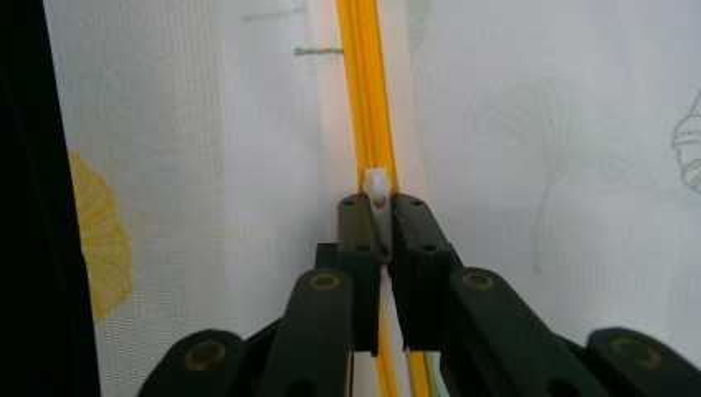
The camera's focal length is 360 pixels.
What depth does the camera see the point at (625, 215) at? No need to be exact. The range from the camera to the point at (625, 215) is 12 centimetres.
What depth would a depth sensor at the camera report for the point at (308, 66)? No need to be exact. The picture puts the point at (308, 66) at a depth of 11 centimetres.
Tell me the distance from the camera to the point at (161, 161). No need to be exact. The point at (161, 161) lies at roughly 11 centimetres from the camera.
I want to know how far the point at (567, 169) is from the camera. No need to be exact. The scene depth at the point at (567, 169) is 12 centimetres.
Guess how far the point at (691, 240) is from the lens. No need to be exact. The z-distance from the camera to the point at (691, 240) is 11 centimetres.
